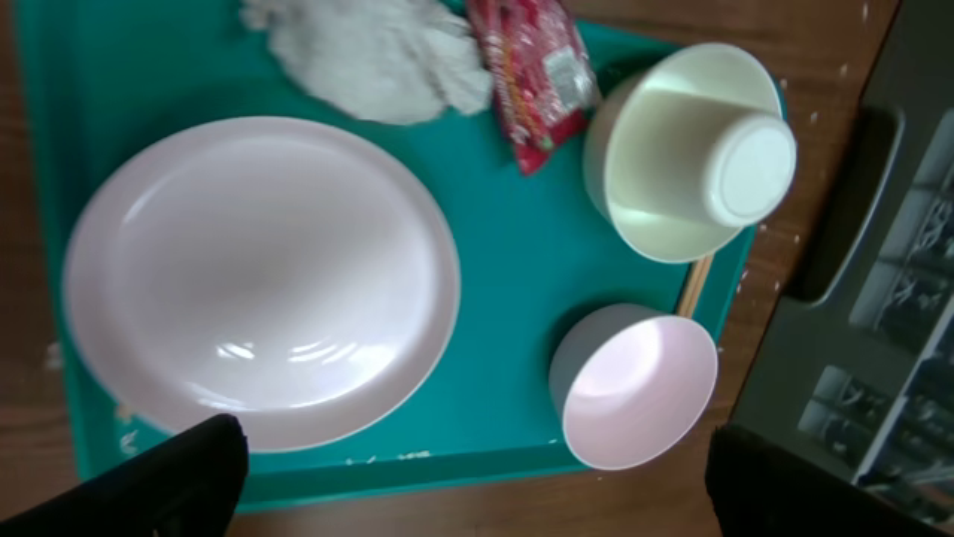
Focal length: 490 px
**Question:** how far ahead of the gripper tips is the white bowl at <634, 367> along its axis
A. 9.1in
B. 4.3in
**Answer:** A

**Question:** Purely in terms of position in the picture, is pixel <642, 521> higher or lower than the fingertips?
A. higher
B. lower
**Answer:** B

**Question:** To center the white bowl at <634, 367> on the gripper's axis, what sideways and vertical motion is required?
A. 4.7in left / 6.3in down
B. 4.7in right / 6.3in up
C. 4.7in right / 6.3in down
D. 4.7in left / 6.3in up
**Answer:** C

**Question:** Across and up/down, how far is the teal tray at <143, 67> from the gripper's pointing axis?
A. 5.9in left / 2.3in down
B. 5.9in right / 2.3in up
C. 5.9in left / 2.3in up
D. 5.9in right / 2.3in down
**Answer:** C

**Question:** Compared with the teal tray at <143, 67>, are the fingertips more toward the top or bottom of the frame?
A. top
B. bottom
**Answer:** B

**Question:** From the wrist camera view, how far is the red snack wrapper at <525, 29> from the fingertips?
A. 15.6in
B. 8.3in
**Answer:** B

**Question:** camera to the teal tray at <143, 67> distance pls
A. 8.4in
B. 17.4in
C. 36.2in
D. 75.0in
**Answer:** A

